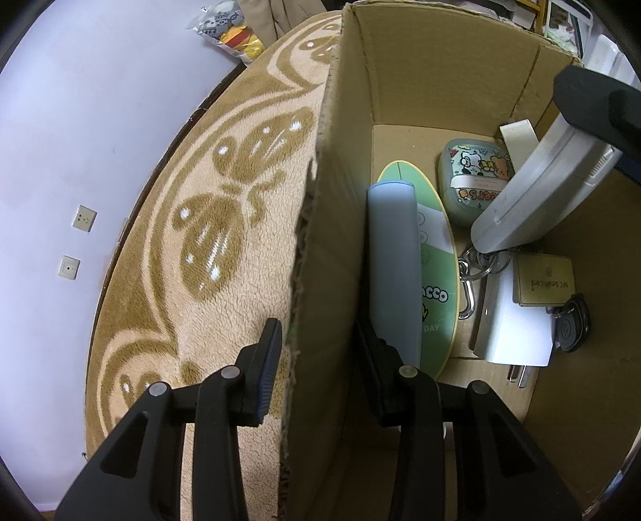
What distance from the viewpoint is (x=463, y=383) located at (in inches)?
4.66

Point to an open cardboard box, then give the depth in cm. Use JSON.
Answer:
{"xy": [321, 281], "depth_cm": 6.2}

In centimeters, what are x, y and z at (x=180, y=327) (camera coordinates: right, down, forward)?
(-11.7, 5.6, 18.6)

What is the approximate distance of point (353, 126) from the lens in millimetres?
87

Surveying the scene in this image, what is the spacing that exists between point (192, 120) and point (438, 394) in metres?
1.175

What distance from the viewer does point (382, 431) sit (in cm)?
12.5

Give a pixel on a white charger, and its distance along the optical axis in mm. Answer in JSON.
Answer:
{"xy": [513, 329], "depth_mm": 95}

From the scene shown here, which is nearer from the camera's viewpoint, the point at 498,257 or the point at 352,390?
the point at 498,257

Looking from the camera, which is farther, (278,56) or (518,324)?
(278,56)

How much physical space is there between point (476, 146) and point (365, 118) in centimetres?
7.4

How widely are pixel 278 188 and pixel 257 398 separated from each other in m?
0.158

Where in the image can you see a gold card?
(543,281)

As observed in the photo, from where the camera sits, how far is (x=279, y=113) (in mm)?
218

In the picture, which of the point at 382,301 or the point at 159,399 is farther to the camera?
the point at 382,301

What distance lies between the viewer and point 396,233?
120mm

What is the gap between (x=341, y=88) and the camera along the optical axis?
6.4 cm

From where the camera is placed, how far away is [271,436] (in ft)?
0.463

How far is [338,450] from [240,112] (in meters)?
0.332

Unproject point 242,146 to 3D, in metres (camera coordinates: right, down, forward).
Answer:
(-0.073, -0.114, 0.219)

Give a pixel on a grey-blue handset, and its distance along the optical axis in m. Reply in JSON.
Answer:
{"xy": [393, 265], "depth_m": 0.117}

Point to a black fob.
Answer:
(571, 325)

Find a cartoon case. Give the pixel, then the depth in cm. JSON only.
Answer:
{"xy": [469, 180], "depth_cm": 11.7}

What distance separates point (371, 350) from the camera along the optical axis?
0.090m
